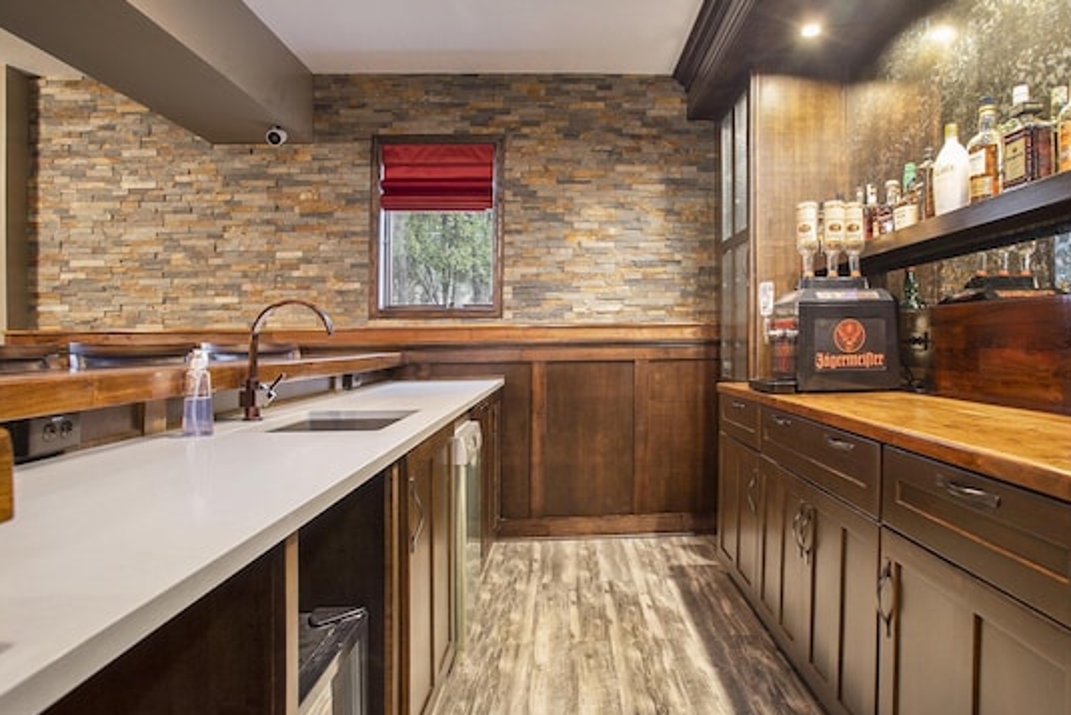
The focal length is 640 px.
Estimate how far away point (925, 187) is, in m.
2.31
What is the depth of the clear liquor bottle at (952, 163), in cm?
211.9
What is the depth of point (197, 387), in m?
1.53
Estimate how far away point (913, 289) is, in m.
2.58
